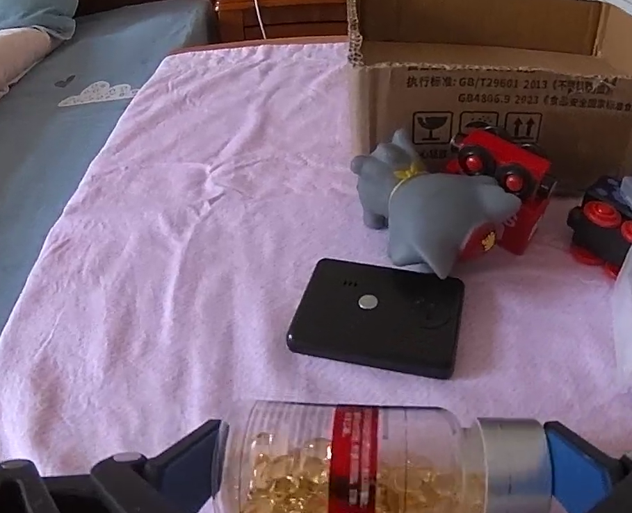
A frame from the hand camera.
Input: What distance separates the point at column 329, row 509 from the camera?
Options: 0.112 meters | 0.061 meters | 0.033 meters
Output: 0.112 meters
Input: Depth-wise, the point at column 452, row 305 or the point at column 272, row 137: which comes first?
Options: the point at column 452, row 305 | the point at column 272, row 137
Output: the point at column 452, row 305
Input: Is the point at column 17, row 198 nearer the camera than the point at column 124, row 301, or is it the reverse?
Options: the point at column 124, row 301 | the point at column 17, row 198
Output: the point at column 124, row 301
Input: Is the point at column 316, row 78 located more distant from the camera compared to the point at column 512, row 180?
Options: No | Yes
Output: Yes
